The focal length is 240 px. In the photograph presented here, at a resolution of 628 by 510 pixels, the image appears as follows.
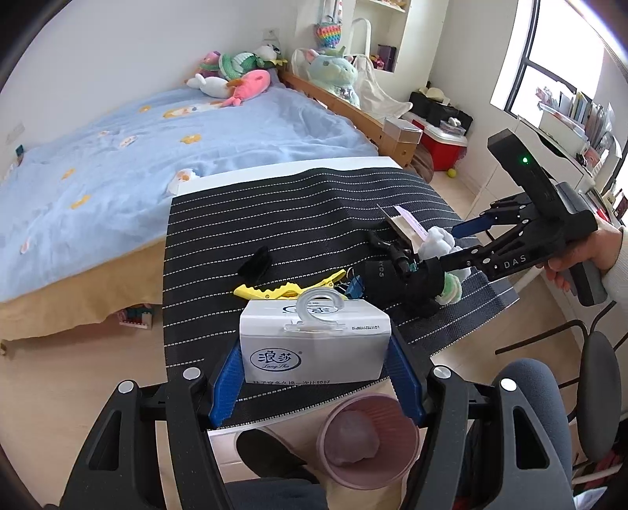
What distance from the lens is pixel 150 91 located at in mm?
838

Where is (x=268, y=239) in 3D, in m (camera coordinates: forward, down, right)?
(0.264, -0.030, -0.054)

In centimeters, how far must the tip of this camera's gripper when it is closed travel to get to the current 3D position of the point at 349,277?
11.8

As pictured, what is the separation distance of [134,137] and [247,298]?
2.874ft

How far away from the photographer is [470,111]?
1.147m

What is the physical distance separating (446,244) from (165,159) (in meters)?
0.630

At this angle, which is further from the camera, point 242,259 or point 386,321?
point 242,259

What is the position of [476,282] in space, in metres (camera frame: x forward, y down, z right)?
(0.259, 0.020, 0.202)

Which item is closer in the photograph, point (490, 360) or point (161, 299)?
point (161, 299)

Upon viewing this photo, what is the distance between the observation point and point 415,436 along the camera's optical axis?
37.2 centimetres

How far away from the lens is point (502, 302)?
0.791 feet

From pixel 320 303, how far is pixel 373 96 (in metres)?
1.439

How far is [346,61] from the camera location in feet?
2.733

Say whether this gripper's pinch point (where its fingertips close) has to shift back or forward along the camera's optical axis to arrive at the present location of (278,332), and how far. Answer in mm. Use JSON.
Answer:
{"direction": "back", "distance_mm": 36}

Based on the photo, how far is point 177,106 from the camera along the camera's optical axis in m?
0.791

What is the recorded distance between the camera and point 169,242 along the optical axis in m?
0.249

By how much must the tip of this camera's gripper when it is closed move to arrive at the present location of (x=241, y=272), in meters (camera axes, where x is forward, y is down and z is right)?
(0.084, -0.029, -0.068)

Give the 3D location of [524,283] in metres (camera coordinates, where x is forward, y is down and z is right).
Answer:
(0.770, 0.073, 0.914)

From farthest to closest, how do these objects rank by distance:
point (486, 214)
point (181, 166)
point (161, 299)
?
1. point (161, 299)
2. point (181, 166)
3. point (486, 214)

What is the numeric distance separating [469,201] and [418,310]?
1.475 meters

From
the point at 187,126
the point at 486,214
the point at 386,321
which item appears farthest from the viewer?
the point at 187,126

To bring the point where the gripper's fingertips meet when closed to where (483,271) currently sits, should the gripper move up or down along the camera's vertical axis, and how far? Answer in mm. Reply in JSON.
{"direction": "up", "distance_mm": 31}

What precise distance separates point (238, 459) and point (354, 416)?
0.333 meters

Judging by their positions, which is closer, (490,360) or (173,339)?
(173,339)

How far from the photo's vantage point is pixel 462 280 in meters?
0.239

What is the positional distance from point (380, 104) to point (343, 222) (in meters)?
1.228

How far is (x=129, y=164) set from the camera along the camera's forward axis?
479mm
